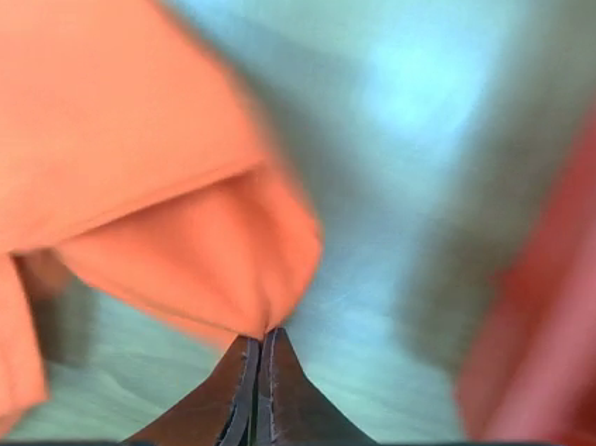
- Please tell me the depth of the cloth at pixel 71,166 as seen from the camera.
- 7.3 in
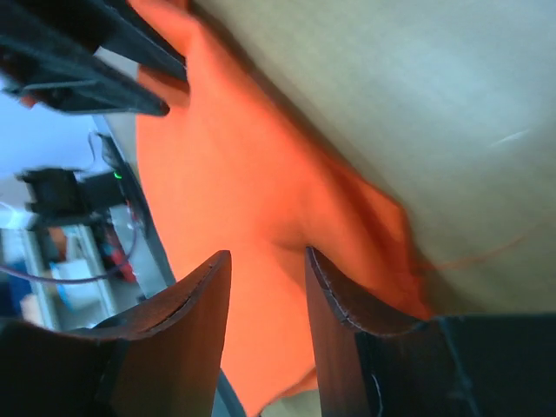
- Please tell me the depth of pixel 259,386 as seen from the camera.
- 8.7 in
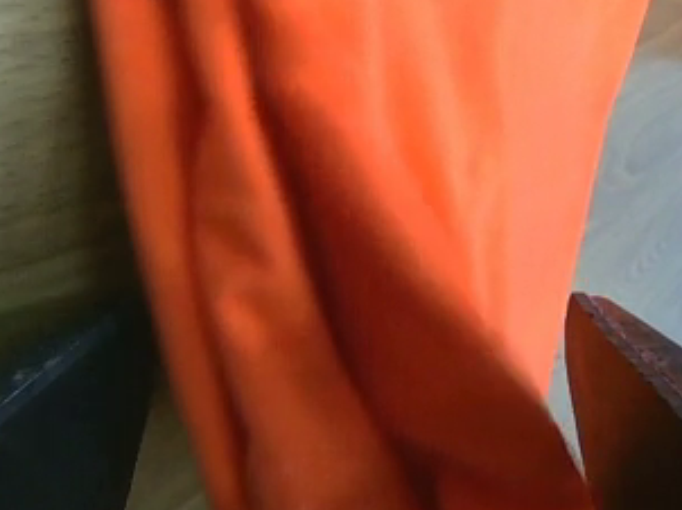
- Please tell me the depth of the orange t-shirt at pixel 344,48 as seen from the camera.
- 5.2 in
